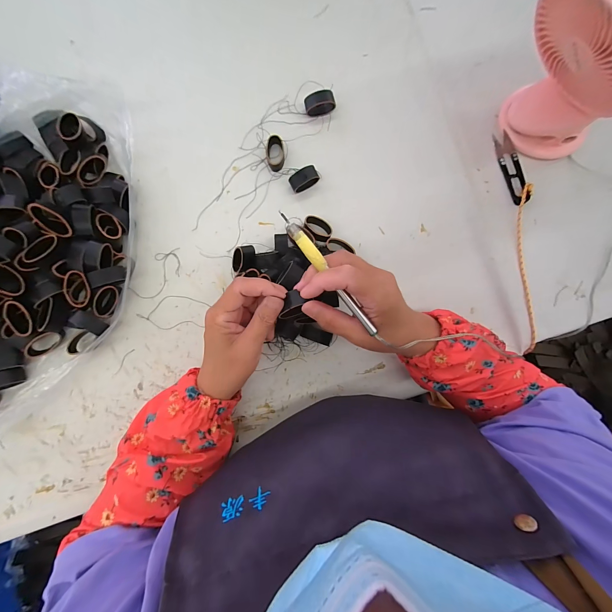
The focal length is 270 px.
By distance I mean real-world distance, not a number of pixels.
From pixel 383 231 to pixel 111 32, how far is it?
449 millimetres

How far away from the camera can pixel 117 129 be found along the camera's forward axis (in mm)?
353

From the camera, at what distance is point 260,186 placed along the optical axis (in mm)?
366

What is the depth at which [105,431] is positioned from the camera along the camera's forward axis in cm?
33.9

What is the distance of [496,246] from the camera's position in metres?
0.37

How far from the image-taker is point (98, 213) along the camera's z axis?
0.33 meters

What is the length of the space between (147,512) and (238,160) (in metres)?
0.41

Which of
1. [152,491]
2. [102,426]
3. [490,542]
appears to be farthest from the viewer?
[102,426]

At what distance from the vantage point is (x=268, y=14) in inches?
14.64

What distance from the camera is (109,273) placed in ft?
1.07

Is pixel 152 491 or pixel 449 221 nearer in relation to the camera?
pixel 152 491

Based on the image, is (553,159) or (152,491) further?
(553,159)

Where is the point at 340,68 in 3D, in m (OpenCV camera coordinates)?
(0.047, -0.320, 0.371)

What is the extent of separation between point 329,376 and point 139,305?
0.26 meters

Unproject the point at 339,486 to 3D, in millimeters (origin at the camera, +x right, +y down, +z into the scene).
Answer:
(27, 142, 212)

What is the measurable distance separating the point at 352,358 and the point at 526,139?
372 mm

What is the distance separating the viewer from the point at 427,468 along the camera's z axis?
209mm

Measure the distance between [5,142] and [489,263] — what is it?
0.61m

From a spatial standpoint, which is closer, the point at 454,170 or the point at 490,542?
the point at 490,542

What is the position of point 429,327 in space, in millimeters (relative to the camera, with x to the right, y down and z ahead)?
(126, 22, 278)

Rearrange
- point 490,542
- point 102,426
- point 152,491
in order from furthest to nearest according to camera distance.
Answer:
point 102,426 → point 152,491 → point 490,542

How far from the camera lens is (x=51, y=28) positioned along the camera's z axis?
14.25 inches

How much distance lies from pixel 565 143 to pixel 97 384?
0.67 meters
